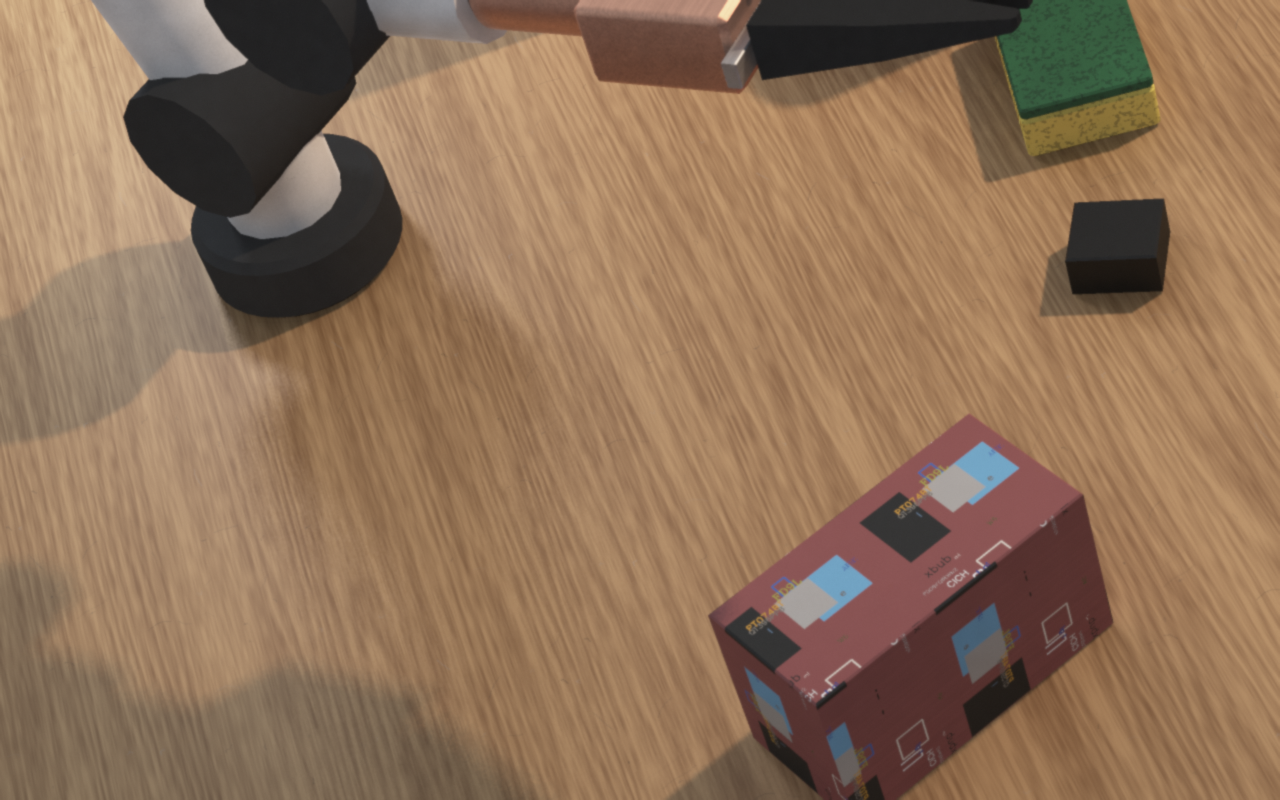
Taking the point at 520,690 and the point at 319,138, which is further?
the point at 319,138

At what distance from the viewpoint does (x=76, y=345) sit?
149.0cm

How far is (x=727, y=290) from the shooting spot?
4.608ft

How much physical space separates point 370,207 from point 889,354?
0.26 m

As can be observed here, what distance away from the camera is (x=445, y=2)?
1.18m

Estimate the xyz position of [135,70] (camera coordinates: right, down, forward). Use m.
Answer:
(-0.254, -0.166, 1.625)

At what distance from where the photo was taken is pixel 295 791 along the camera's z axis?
4.167 ft

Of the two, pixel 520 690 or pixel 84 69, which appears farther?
pixel 84 69

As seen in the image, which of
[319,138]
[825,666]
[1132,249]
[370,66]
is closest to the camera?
[825,666]

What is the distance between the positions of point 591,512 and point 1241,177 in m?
0.31

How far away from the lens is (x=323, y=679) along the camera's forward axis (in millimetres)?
1307

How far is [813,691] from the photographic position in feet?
3.74

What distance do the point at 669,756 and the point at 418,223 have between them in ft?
1.16

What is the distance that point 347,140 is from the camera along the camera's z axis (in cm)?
148.7

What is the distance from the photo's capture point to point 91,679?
1.34 m

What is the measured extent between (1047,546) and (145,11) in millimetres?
466

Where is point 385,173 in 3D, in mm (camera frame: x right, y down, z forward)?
(-117, -104, 1477)

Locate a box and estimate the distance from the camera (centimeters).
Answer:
(915, 616), 115.1 centimeters
